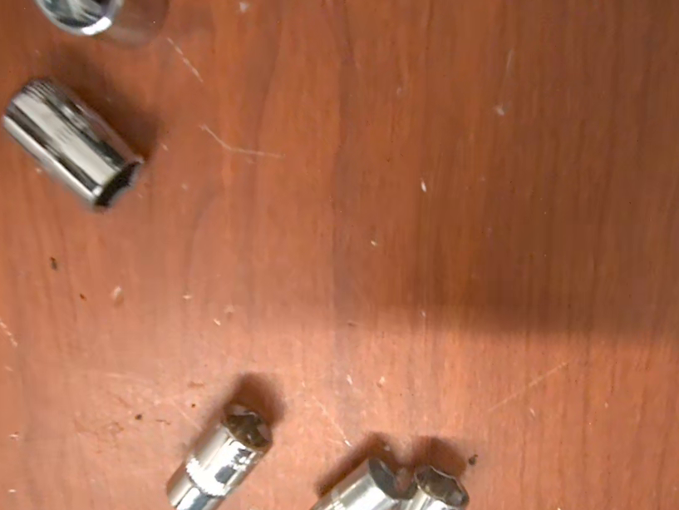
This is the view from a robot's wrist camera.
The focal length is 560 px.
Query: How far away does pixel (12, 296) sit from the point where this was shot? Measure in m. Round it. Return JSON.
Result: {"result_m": 0.16}
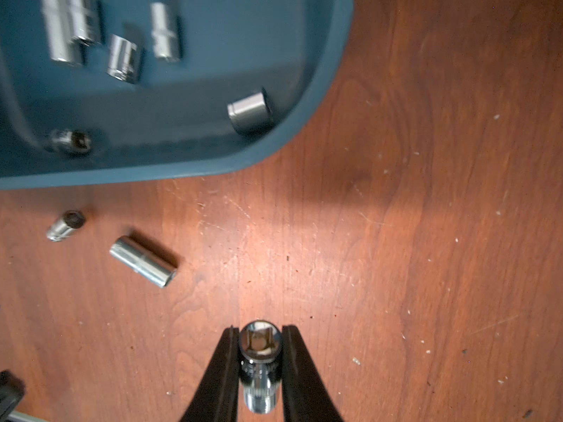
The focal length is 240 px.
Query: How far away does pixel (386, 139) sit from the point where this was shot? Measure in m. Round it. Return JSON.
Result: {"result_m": 0.14}
